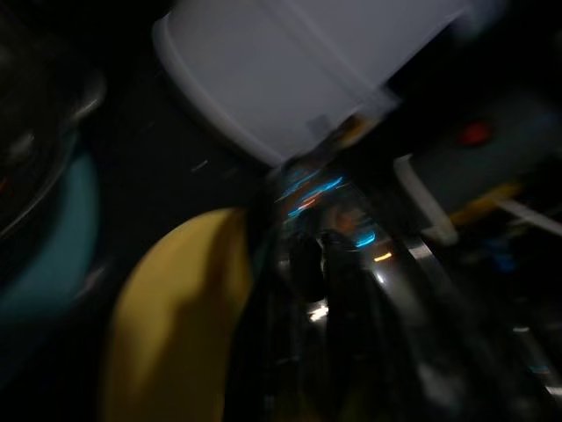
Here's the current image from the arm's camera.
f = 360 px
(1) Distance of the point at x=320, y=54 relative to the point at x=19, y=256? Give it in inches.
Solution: In the real scene, the point at x=19, y=256 and the point at x=320, y=54 are separated by 8.9in, point to point.
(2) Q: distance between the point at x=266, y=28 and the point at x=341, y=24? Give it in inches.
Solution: Between the point at x=266, y=28 and the point at x=341, y=24, the distance is 2.2in.
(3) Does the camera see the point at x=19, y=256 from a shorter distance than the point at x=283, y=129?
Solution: Yep.
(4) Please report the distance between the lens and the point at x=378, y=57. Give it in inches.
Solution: The distance between the lens and the point at x=378, y=57 is 10.6in.
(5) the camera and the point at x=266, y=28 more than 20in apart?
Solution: Nope.
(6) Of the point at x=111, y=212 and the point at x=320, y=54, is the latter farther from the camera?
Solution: Yep.
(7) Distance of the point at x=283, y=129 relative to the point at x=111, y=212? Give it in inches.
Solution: The real-world distance between the point at x=111, y=212 and the point at x=283, y=129 is approximately 6.6in.
